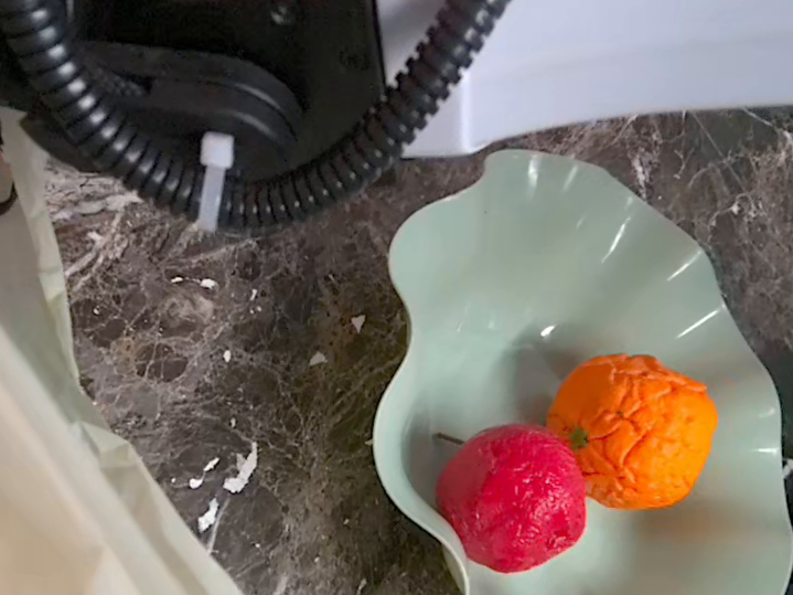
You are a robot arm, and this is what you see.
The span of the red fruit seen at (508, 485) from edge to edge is 53 mm.
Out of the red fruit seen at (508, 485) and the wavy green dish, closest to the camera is the red fruit.
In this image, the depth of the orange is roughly 312 mm.
